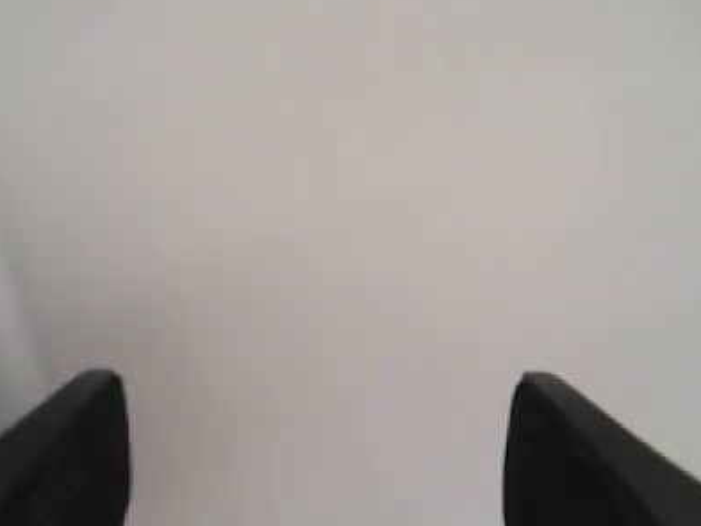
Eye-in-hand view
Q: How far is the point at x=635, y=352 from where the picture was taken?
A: about 25 centimetres
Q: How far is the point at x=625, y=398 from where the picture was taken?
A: about 24 centimetres
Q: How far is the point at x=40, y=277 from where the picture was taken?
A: about 22 centimetres
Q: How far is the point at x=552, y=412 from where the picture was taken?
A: about 10 centimetres
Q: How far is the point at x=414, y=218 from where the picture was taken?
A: about 24 centimetres
